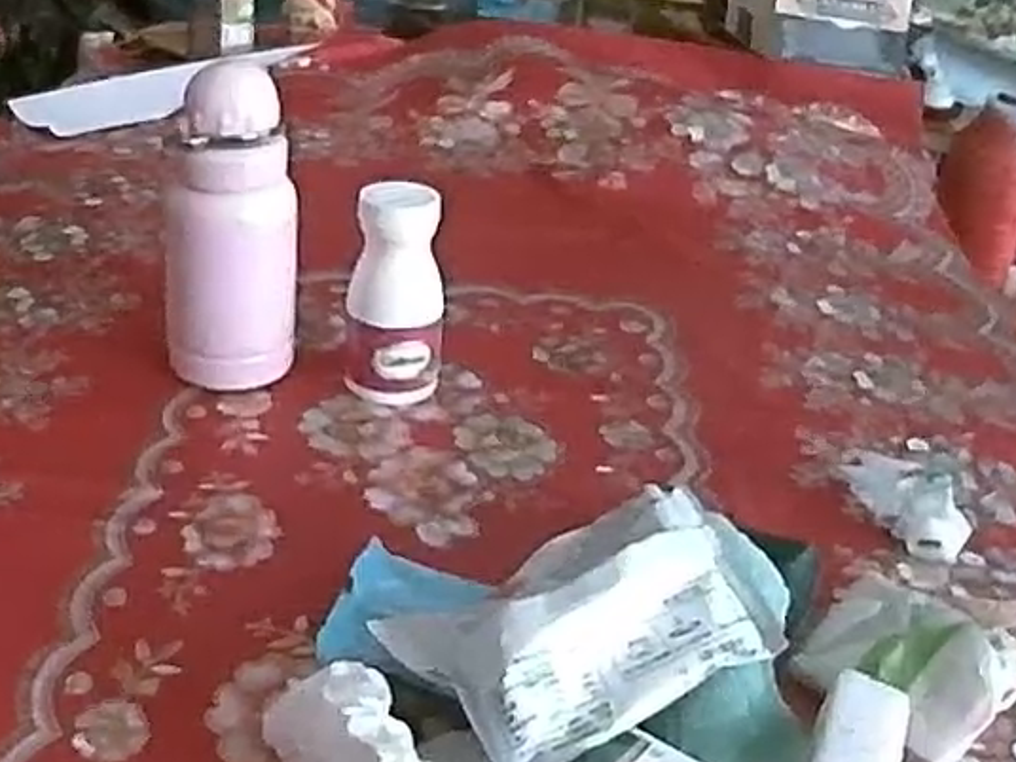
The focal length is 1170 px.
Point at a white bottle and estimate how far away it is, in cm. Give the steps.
Pixel: (395, 298)
Endpoints: (396, 181), (396, 406)
Size in pixels = 406 - 181 = 225 px
True size ≈ 11.3 cm
Depth = focal length × true size / size in pixels = 1170 × 11.3 / 225 = 58.8 cm
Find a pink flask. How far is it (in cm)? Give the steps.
Pixel: (226, 154)
Endpoints: (165, 226), (296, 226)
Size in pixels = 296 - 165 = 131 px
True size ≈ 6.4 cm
Depth = focal length × true size / size in pixels = 1170 × 6.4 / 131 = 57.2 cm
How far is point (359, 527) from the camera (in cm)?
50.9
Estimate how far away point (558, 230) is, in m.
0.81
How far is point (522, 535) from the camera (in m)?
0.51
